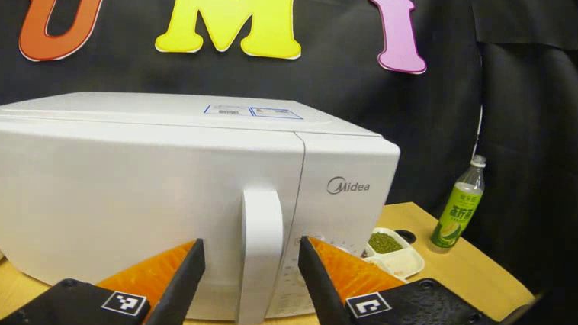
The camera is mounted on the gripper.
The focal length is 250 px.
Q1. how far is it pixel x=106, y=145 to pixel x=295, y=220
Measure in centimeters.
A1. 12.1 centimeters or so.

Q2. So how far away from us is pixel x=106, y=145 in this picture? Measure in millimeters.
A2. I'd say 103 millimeters.

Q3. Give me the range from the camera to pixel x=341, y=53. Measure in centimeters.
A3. Looks like 53.0 centimeters.

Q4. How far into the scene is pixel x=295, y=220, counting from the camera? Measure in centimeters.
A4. Pixel x=295, y=220 sits about 14.8 centimeters away.

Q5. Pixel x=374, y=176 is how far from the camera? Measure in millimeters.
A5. 149 millimeters or so.

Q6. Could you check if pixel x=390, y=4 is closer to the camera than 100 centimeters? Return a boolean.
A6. True

